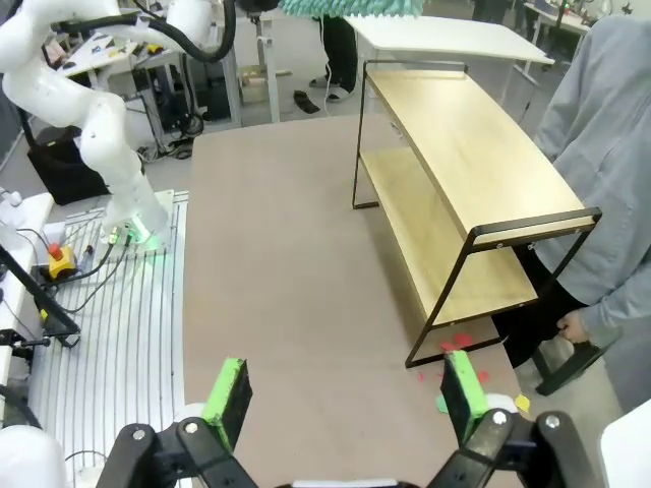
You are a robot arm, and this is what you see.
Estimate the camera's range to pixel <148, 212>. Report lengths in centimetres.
It's roughly 93.1cm from the lens.
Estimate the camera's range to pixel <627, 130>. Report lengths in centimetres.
It's roughly 46.5cm from the lens.
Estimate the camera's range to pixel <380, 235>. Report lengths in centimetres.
It's roughly 80.6cm from the lens.
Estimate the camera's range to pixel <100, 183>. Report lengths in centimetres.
It's roughly 213.0cm from the lens.
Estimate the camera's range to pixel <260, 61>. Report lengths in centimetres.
It's roughly 304.1cm from the lens.
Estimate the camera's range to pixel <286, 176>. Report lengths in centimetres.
It's roughly 92.4cm from the lens.
